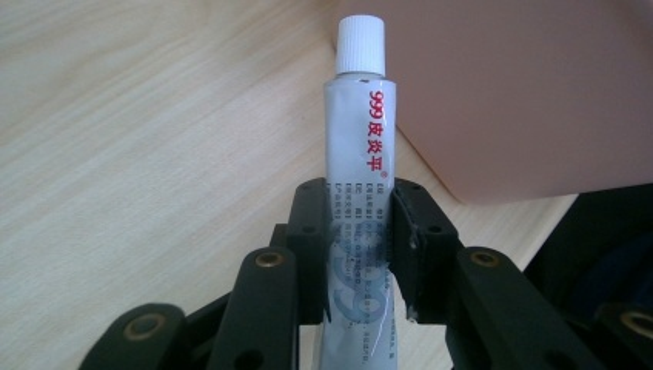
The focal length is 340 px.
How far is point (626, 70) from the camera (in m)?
0.10
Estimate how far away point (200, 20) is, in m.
0.18
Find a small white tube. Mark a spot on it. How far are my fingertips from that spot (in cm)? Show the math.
Where the fingertips would meet: pixel (355, 207), depth ≈ 11.4 cm
Small white tube: pixel (359, 335), depth ≈ 9.7 cm
Ahead = object depth − fingertip depth = 9.7 − 11.4 = -1.7 cm
Right of the fingertips ≈ 0.0 cm
Down from the fingertips ≈ 3.6 cm
Total distance = √(ahead² + right² + down²) = √((-1.7)² + 0.0² + 3.6²) = 4.0 cm
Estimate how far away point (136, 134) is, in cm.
15.9
